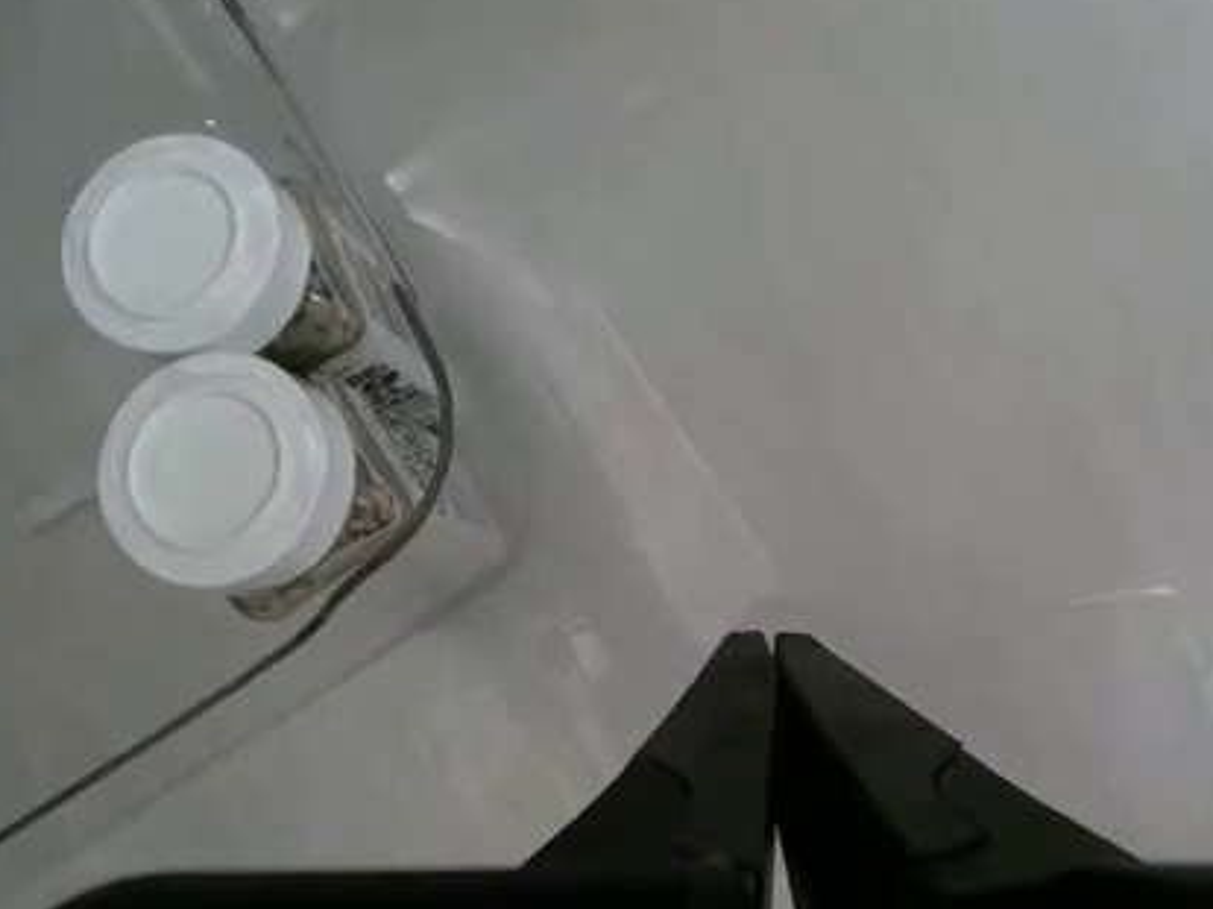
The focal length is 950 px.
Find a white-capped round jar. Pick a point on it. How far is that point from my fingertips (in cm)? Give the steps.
Where the fingertips would meet: at (770, 672), depth ≈ 10.9 cm
White-capped round jar: at (224, 461), depth ≈ 16.9 cm
Ahead = object depth - fingertip depth = 16.9 - 10.9 = 6.0 cm
Right of the fingertips ≈ -9.2 cm
Down from the fingertips ≈ -2.7 cm
Straight-line distance = √(ahead² + right² + down²) = √(6.0² + (-9.2)² + (-2.7)²) = 11.3 cm
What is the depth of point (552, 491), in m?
0.28
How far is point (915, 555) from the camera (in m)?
0.27
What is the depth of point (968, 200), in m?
0.28
